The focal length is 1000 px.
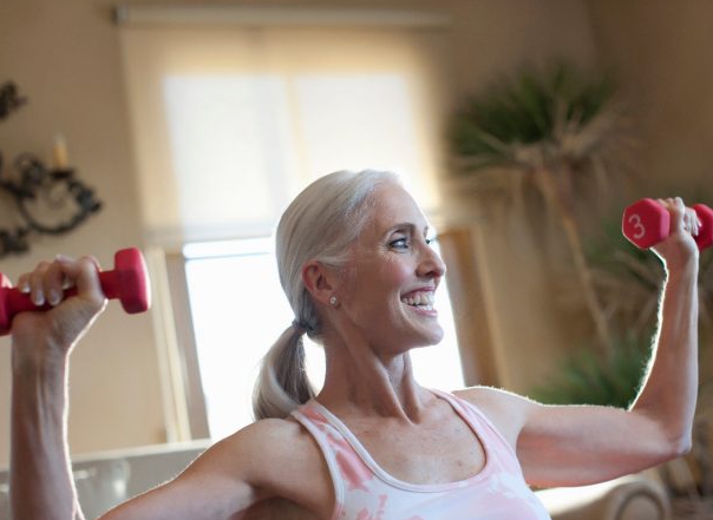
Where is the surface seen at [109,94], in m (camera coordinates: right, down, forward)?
(-1.05, -0.70, 4.24)

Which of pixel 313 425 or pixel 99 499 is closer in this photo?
pixel 313 425

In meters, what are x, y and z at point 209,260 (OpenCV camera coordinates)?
(-0.63, 0.00, 4.27)

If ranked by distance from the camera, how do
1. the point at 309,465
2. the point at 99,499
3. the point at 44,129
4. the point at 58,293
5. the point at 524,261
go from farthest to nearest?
the point at 524,261 > the point at 44,129 > the point at 99,499 > the point at 309,465 > the point at 58,293

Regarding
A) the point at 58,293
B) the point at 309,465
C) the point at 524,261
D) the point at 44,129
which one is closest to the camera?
the point at 58,293

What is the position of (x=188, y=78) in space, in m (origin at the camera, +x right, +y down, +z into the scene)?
(-0.73, -0.79, 4.34)

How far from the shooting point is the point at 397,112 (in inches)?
185

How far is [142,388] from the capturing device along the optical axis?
13.3ft

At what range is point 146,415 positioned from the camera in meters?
4.04

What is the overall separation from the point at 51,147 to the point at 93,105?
26 cm

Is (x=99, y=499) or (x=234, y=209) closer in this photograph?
(x=99, y=499)

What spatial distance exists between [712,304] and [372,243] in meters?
3.56

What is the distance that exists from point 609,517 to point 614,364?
174 centimetres

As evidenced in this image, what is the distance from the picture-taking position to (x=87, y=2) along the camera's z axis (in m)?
4.28

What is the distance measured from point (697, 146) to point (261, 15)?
2.09 meters

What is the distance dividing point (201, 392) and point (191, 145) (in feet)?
3.45

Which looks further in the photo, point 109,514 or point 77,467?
point 77,467

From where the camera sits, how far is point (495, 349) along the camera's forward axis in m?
4.74

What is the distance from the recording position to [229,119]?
4.36 meters

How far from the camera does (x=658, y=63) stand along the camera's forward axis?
481 centimetres

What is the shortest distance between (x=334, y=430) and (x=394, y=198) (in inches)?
12.3

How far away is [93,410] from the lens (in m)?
3.99

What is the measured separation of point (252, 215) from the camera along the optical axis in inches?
170
